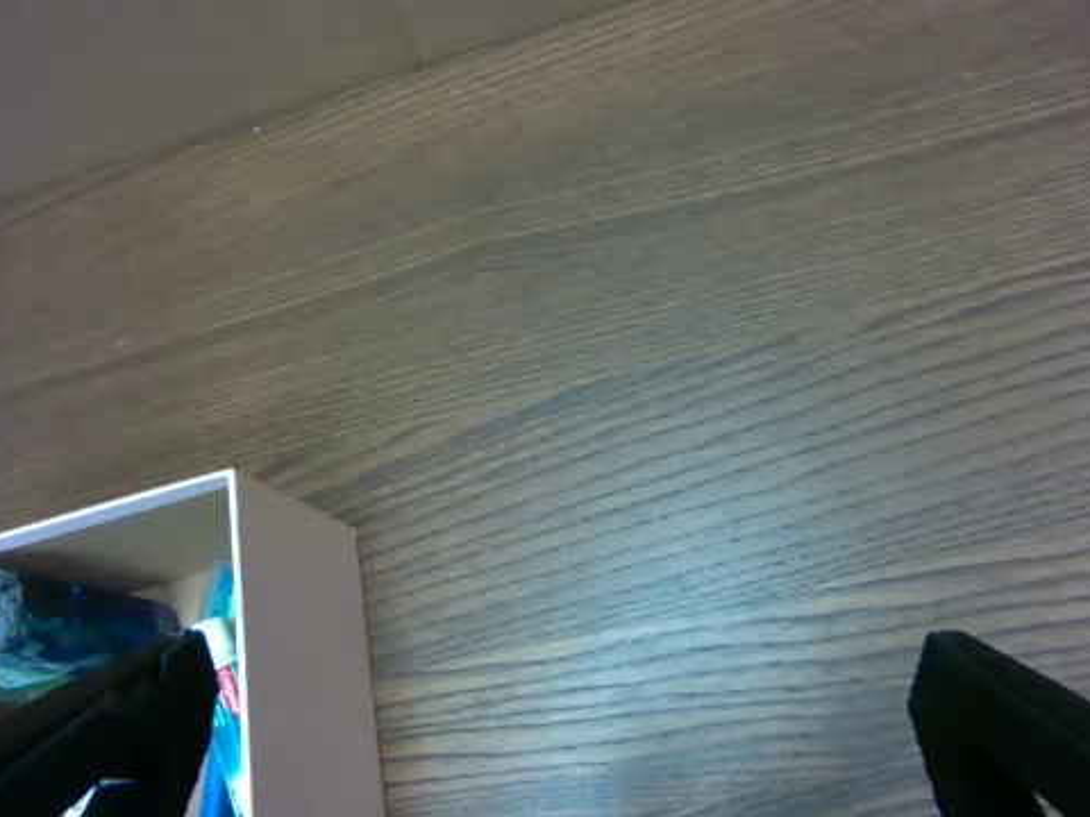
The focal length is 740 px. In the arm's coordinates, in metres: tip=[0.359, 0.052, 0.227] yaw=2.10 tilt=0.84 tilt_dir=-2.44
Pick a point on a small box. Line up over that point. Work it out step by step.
Small box: pixel (141, 543)
Spot straight below the gripper: (658, 699)
Offset right in the image: about -0.217 m
Offset up in the image: about 0.061 m
Image right, in the arm's axes = (cos(yaw), sin(yaw)) = (cos(2.10), sin(2.10)) = (-0.505, 0.863)
Image up, in the arm's axes = (-sin(yaw), cos(yaw)) = (-0.863, -0.505)
Move = offset right * image right + offset up * image up = -0.217 * (-0.505, 0.863) + 0.061 * (-0.863, -0.505) = (0.057, -0.218) m
Target = tip + move = (0.359, 0.052) + (0.057, -0.218) = (0.416, -0.166) m
Length of the move = sqrt(0.057^2 + (-0.218)^2) = 0.225 m
Lined up to begin with (within 0.02 m)? 0.225 >= 0.02, so no
